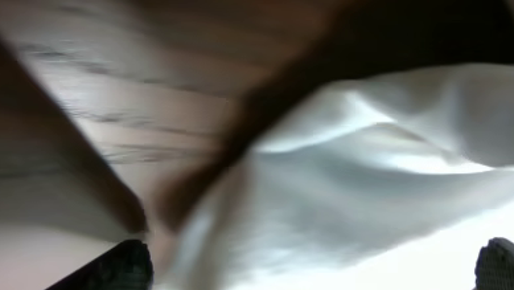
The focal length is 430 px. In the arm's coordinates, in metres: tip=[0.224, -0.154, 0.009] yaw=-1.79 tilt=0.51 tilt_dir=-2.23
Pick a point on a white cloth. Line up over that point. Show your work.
White cloth: at (428, 160)
Where the gripper would land: (312, 261)
Offset right in the image: about 0.031 m
Offset up in the image: about 0.015 m
Image right, in the arm's axes = (cos(yaw), sin(yaw)) = (cos(-1.79), sin(-1.79)) = (-0.217, -0.976)
Image up, in the arm's axes = (-sin(yaw), cos(yaw)) = (0.976, -0.217)
Move = offset right * image right + offset up * image up = 0.031 * (-0.217, -0.976) + 0.015 * (0.976, -0.217) = (0.008, -0.034) m
New position = tip + move = (0.224, -0.154) + (0.008, -0.034) = (0.232, -0.188) m
Length of the move = sqrt(0.008^2 + (-0.034)^2) = 0.035 m
Lined up before the move (within 0.02 m)? 0.035 >= 0.02, so no
